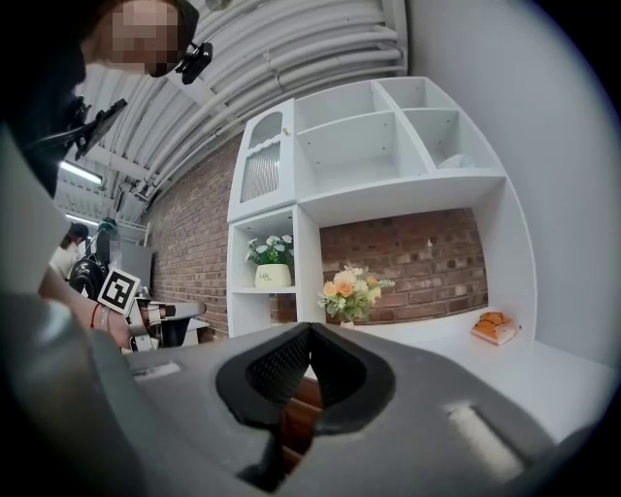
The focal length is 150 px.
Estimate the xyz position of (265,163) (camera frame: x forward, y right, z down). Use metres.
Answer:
(0.508, -0.176, -0.332)

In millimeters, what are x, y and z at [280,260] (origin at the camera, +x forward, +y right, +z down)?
(490, -102, 40)

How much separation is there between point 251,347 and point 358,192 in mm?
418

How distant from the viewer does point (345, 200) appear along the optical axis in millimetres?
426

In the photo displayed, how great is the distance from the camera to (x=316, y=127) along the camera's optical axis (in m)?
0.469

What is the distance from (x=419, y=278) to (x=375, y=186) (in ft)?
1.471

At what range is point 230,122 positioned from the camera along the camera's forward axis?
109.0 cm

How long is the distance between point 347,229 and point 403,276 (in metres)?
0.325

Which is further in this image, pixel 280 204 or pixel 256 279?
pixel 256 279

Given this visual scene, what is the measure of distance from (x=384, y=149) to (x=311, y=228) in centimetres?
51.1

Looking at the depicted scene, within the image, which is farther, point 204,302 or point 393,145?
point 204,302

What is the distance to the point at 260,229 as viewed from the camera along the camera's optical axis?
0.558 m

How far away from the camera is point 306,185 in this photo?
525 mm

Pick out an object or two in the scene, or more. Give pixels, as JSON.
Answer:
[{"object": "box", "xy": [291, 408]}]

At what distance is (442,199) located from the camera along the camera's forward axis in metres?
0.402

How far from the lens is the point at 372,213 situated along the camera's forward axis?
52.0cm

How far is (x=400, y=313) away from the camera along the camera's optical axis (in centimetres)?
53.7

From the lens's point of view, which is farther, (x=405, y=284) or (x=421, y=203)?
(x=405, y=284)
